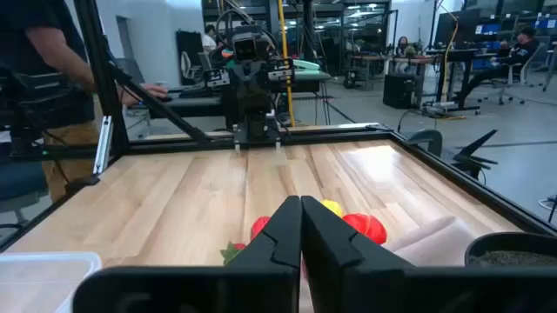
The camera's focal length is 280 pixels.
gripper-frame vertical shift to the plant pot at <498, 246> = 0.099 metres down.
the plant pot at <498, 246> sideways distance from gripper = 0.179 metres right.
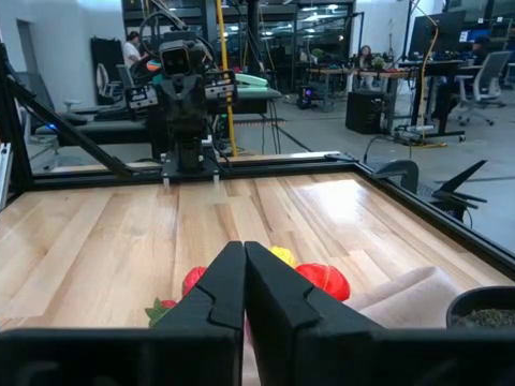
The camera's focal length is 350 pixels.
gripper-frame vertical shift to the dark pot at <499, 298> = 0.096 metres down.
the dark pot at <499, 298> sideways distance from gripper = 0.188 metres right.
